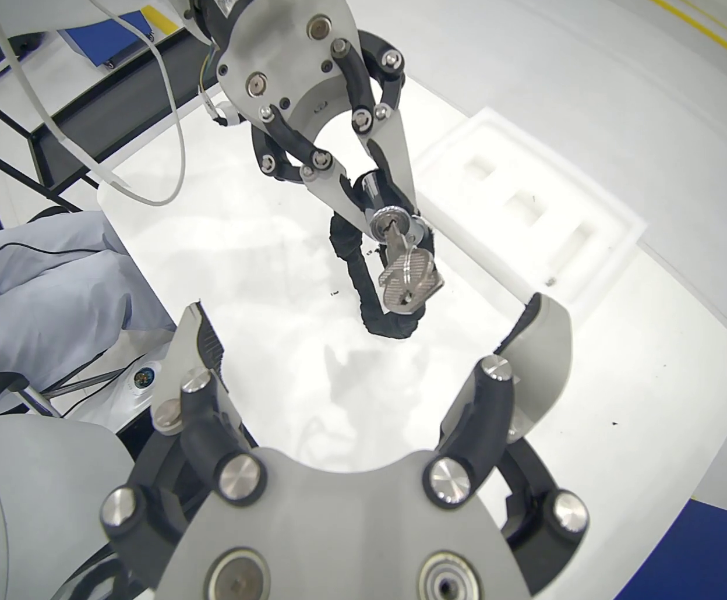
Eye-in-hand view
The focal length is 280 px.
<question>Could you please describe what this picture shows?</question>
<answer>Seen from above a two-fingered gripper, another robotic gripper holds a metal cylinder with keys in it over a white table, with a black object and a white slotted tray nearby and a seated person partly visible at the left.</answer>
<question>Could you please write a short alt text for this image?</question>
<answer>Two robotic grippers face each other over a white table, one holding a metal cylinder with keys.</answer>
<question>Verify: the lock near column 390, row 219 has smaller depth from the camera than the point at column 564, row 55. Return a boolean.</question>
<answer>true</answer>
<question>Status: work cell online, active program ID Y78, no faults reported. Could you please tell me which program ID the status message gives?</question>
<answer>The active program ID is Y78.</answer>
